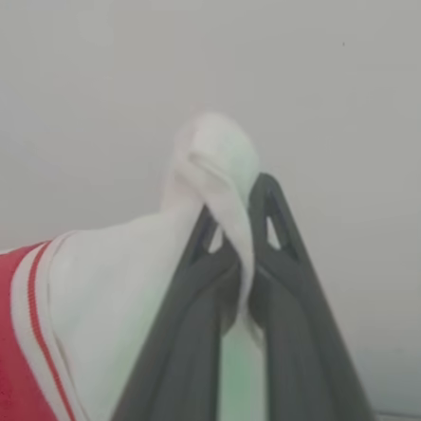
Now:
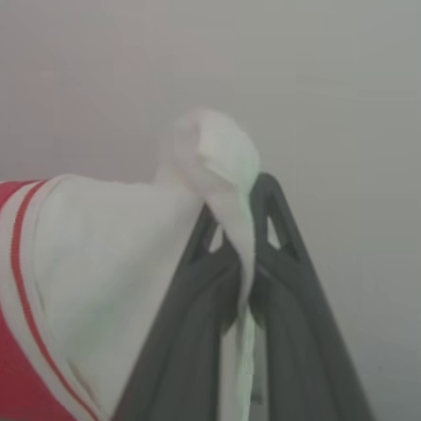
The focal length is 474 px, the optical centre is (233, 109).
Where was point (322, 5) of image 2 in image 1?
[263, 157]
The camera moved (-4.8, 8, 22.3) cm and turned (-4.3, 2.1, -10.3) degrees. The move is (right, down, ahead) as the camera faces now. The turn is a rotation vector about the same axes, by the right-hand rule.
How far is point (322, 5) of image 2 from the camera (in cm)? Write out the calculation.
In image 1: (263, 157)
Lens distortion: small
Without the rotation = (263, 157) rotated by (4.3, -2.1, 10.3) degrees = (240, 124)
Parallax in y = 124 - 5 = 119 px
Pixels from centre = 124 - 109 = 15 px
Depth = (focal length * move down - pixels from centre * move ahead) / parallax = (474 * 8 - 15 * 22.3) / 119 = (3792 - 334.5) / 119 = 3457.5 / 119 = 29.1 cm
